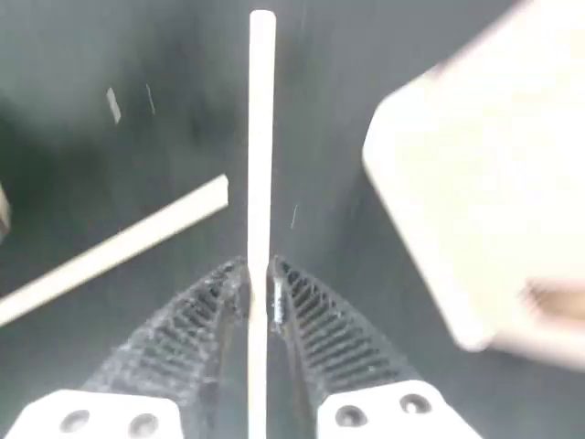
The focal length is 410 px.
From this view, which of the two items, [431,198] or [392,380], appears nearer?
[392,380]

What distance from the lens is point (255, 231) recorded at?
0.435 ft

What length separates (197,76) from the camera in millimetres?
215

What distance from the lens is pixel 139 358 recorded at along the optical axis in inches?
3.56

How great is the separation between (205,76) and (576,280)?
19.1 centimetres

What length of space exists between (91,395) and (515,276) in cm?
17.6

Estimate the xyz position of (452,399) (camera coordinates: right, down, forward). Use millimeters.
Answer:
(92, 104, 233)

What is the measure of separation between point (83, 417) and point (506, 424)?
0.248 metres

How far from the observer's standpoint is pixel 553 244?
16.2 centimetres

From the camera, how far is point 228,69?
0.220 meters

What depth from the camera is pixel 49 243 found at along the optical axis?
0.619 ft

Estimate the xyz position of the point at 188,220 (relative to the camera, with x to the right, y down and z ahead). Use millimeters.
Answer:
(-49, 4, 206)

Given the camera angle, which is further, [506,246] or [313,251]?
[313,251]

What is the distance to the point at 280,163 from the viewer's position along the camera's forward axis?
222 millimetres

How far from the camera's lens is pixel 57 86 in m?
0.197

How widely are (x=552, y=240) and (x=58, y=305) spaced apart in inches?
8.22

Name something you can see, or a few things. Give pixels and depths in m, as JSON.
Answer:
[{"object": "basket", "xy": [476, 193], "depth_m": 0.183}]
